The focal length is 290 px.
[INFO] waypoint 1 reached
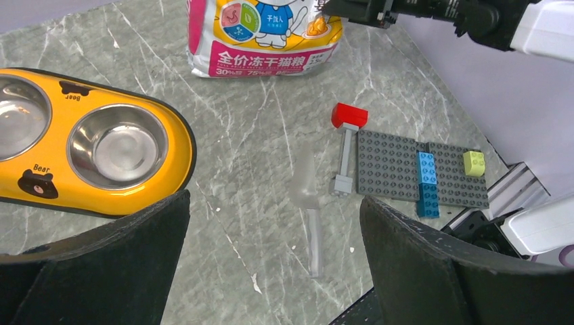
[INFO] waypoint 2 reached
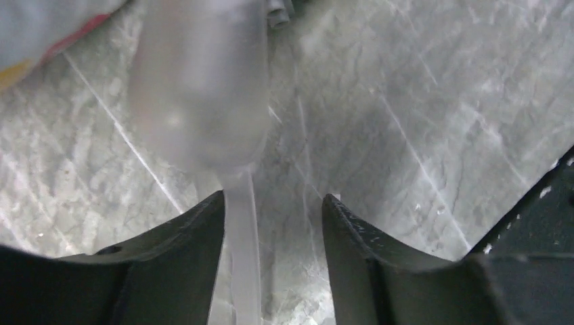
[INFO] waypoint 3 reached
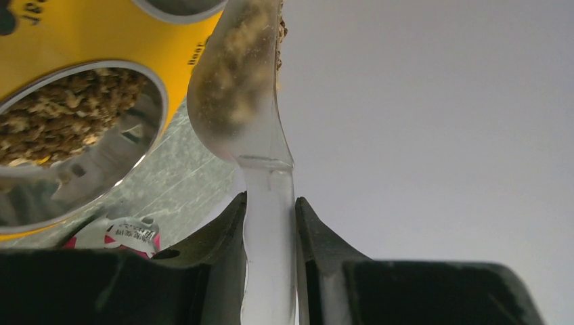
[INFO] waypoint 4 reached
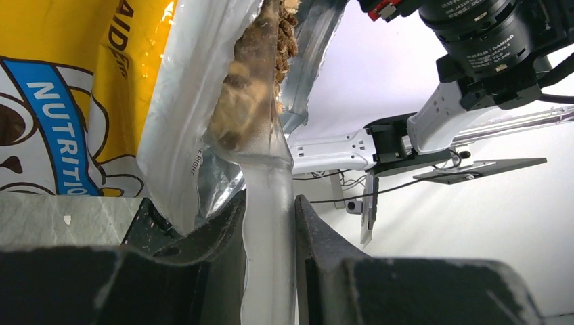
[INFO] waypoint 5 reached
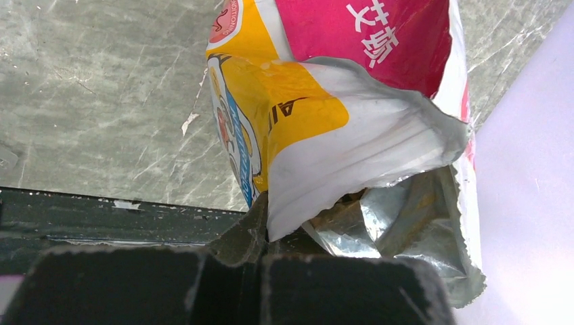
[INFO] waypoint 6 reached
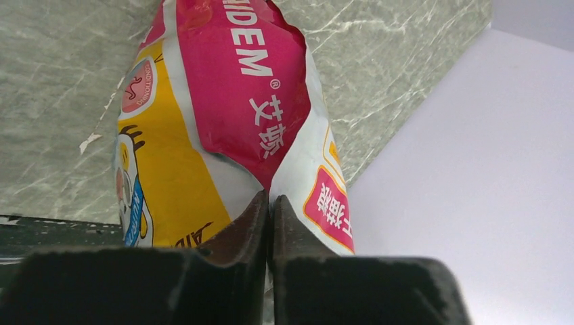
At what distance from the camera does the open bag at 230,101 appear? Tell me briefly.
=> Looks like 181 mm.
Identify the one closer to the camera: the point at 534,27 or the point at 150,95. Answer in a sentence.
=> The point at 150,95 is closer.
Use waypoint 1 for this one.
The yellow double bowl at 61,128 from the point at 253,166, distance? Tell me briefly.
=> Just about 297 mm.
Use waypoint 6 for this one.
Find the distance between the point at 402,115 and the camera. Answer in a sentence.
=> The camera is 700 mm from the point at 402,115.
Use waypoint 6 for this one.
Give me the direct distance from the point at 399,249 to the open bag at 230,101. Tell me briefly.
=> Roughly 658 mm in a straight line.
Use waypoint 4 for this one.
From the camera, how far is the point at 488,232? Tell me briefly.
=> Close to 1317 mm.
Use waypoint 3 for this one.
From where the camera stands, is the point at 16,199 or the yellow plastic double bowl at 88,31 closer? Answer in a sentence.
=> The yellow plastic double bowl at 88,31 is closest.
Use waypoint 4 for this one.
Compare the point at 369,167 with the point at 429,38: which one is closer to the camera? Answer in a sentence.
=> The point at 369,167 is nearer.
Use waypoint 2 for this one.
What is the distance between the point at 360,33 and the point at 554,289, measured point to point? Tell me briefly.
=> Roughly 132 mm in a straight line.
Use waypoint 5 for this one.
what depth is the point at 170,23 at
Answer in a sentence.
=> It's roughly 292 mm from the lens.
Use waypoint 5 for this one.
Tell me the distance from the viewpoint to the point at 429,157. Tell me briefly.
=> 108 mm from the camera.
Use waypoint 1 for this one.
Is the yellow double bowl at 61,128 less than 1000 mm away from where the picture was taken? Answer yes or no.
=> yes
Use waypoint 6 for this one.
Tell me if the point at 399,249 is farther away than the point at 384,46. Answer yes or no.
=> yes
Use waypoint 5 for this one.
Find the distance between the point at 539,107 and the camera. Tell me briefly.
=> Roughly 591 mm.
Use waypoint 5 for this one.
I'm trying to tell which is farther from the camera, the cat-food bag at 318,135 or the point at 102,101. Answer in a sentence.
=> The point at 102,101, it's more distant.
